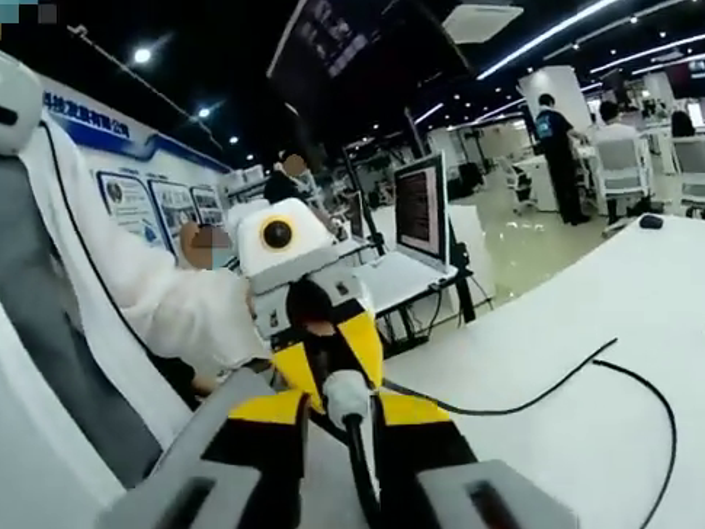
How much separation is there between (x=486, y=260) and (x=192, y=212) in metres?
2.826

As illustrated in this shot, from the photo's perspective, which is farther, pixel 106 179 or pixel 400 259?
pixel 106 179

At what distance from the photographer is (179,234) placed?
2505 mm

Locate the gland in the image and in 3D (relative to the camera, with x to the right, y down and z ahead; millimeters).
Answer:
(345,400), at (-3, 62, 130)

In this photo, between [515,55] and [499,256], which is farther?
[515,55]

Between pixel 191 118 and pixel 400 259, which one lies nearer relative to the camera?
pixel 400 259

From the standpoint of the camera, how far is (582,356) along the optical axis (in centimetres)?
39.7

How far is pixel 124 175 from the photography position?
6.164 ft

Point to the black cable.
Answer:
[359,475]

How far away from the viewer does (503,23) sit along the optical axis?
2.282 meters

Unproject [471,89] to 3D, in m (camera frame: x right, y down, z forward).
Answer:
(2.331, -3.367, 4.911)

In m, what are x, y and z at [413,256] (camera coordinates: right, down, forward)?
(0.158, -0.020, 0.785)

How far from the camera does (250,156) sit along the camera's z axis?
4.543 m

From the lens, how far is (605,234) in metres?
2.287

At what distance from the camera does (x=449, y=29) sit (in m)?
2.432

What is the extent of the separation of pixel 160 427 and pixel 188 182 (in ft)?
11.241

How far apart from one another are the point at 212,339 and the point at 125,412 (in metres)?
0.164

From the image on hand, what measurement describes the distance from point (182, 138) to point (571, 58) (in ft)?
23.169

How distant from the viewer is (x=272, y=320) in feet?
0.693
